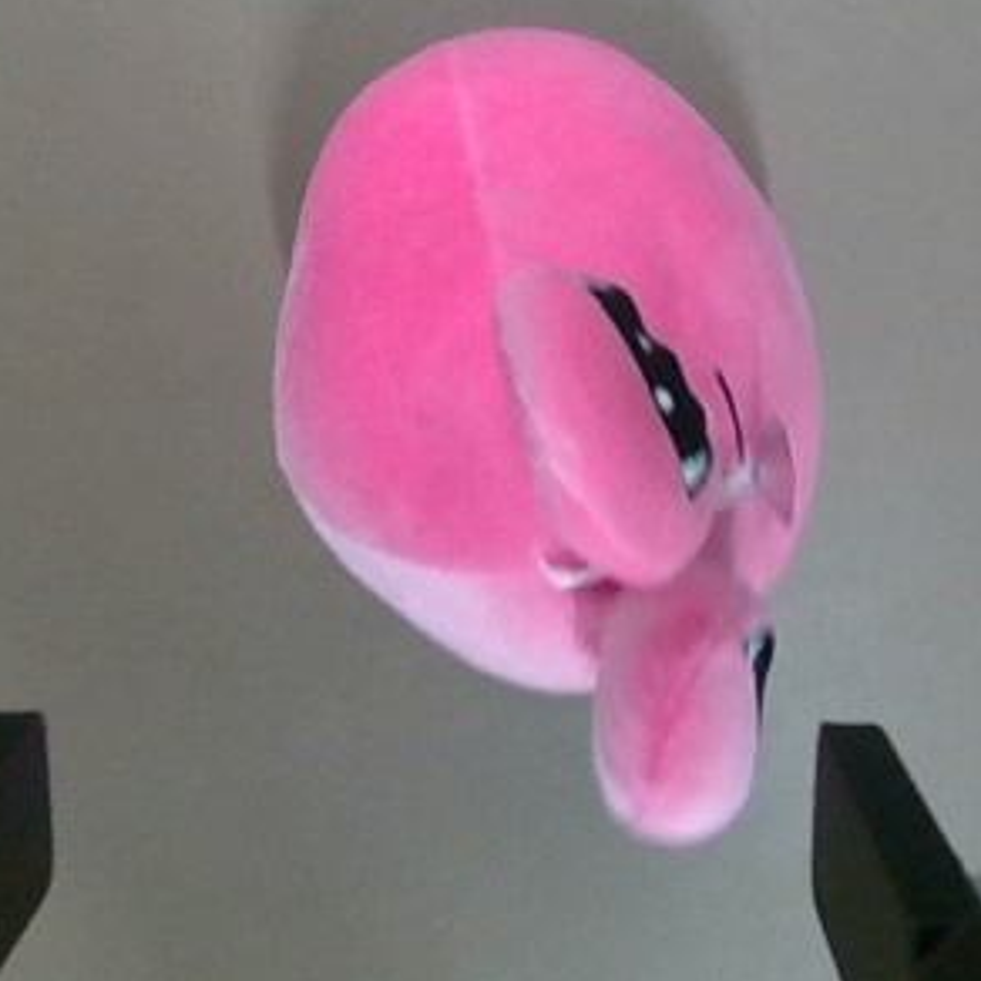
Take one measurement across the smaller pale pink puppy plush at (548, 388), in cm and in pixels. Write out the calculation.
True span ≈ 14.9 cm
Edges: (488, 671), (620, 54)
Span in pixels = √((620 - 488)² + (671 - 54)²) = 631 px
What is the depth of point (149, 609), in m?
0.48
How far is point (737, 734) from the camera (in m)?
0.25
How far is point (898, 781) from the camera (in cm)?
13.4
